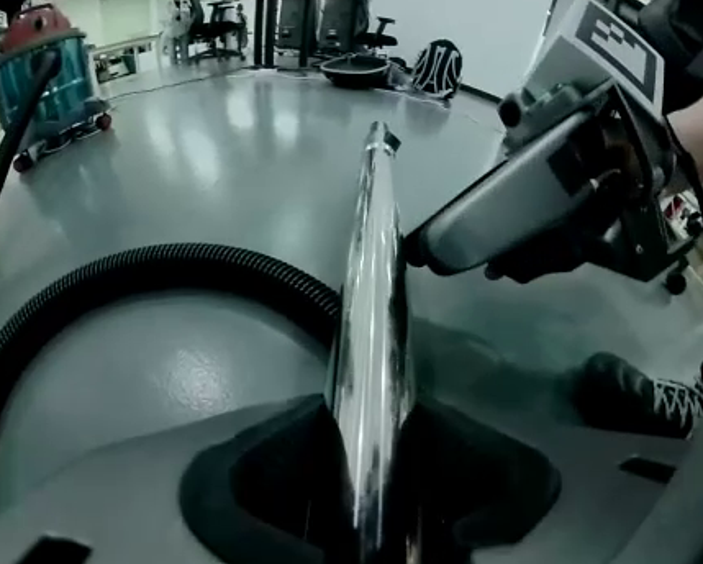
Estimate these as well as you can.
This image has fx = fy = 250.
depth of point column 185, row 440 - 14.1 centimetres
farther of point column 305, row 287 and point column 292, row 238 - point column 292, row 238
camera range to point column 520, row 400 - 18.6 centimetres
